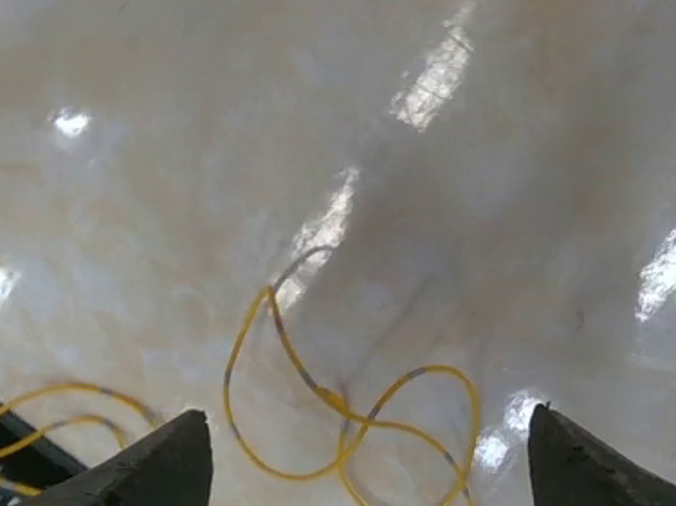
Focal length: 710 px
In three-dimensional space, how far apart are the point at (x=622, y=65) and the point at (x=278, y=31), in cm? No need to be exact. They're about 7 cm apart.
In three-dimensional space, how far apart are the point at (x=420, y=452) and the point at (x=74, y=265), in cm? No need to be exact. They're about 10 cm apart.
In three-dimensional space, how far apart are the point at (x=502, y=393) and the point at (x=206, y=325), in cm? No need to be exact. They're about 8 cm apart.
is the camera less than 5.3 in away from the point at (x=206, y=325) No
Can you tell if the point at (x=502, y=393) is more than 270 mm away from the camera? No
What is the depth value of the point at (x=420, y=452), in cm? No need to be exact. It's 18 cm away.
